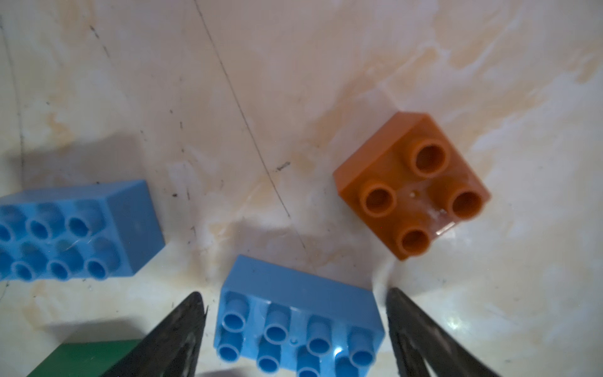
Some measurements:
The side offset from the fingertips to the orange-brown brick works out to 3.2 cm to the right.
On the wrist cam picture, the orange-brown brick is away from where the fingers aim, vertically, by 6.0 cm up.
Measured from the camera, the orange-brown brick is 6.1 cm away.
